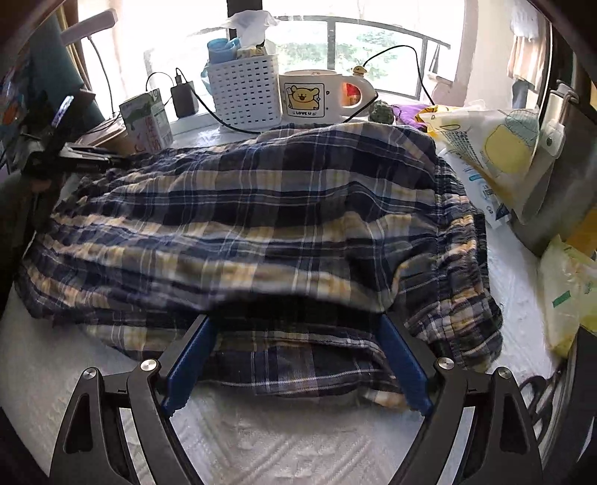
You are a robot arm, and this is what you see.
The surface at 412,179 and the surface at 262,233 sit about 10.9 cm from each other.
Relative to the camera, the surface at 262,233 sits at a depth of 13.7 cm.
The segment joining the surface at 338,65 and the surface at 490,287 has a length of 197.3 cm.
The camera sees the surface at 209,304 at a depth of 11.4 cm.
